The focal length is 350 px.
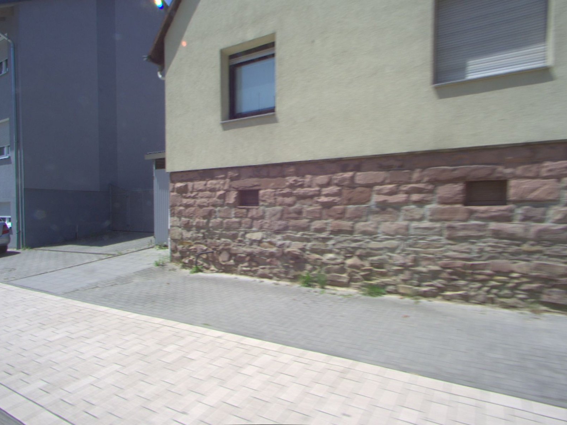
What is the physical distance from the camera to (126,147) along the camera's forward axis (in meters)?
14.3

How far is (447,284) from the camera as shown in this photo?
499 cm

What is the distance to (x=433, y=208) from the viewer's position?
5028mm

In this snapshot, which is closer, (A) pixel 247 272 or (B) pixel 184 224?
(A) pixel 247 272

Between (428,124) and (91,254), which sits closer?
(428,124)

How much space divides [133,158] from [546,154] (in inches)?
556

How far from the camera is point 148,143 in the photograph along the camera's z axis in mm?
15297

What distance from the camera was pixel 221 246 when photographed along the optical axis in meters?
6.95

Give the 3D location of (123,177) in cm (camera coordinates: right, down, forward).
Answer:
(-668, -142, 1421)

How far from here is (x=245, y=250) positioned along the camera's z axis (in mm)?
6599

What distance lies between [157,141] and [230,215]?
1061 cm

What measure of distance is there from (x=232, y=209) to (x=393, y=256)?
3125 mm

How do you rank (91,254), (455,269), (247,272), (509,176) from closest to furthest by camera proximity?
1. (509,176)
2. (455,269)
3. (247,272)
4. (91,254)

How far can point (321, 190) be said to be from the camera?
5851 mm

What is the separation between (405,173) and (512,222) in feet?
4.76

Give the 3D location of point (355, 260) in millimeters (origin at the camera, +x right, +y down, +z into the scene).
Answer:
(1144, 736, 5601)

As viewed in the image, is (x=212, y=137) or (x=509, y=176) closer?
(x=509, y=176)

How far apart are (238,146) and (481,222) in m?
4.18

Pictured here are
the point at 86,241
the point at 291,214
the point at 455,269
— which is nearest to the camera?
the point at 455,269

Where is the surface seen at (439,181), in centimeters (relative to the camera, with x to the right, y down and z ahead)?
(216, -41, 498)

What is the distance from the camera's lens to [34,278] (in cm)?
659

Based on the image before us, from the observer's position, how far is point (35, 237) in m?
11.3

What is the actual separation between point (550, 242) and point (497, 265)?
2.04 ft
